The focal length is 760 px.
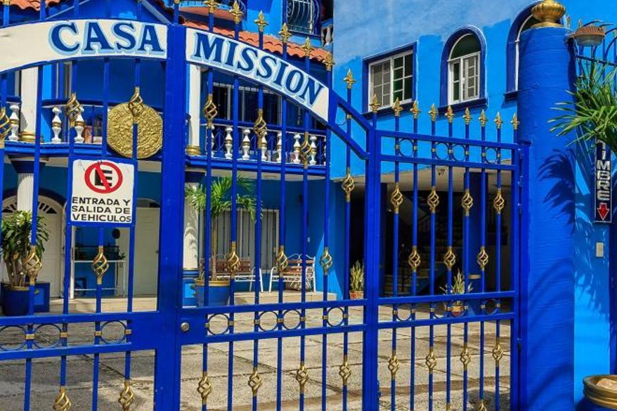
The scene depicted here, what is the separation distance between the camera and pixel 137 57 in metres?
4.53

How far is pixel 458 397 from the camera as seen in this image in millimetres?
8117

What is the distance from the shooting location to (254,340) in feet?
14.9

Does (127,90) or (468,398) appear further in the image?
(127,90)

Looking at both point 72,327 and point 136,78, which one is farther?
point 72,327

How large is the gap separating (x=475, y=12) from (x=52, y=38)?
10606mm

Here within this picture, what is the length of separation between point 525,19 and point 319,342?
642 centimetres

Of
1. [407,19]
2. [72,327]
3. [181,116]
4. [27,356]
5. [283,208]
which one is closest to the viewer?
[27,356]

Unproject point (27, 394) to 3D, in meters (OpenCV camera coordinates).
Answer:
(-1.42, 0.97, 4.12)

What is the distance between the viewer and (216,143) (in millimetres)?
14314

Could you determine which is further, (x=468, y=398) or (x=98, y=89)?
(x=98, y=89)

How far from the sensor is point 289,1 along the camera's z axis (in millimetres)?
20957

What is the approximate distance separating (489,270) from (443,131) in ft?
10.1

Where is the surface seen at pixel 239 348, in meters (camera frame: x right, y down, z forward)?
(-1.00, 2.15, 11.62)

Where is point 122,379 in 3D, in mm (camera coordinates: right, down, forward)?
(-2130, 2040, 9220)

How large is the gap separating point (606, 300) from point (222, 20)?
1274 cm

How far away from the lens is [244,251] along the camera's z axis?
58.5 ft

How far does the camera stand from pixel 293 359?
10.8 meters

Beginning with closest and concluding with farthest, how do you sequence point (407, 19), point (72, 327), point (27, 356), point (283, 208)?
point (27, 356)
point (283, 208)
point (72, 327)
point (407, 19)

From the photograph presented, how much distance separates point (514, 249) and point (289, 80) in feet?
7.49

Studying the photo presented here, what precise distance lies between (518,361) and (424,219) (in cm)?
1172

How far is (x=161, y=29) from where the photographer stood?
4562mm

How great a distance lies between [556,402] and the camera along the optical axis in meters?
5.68
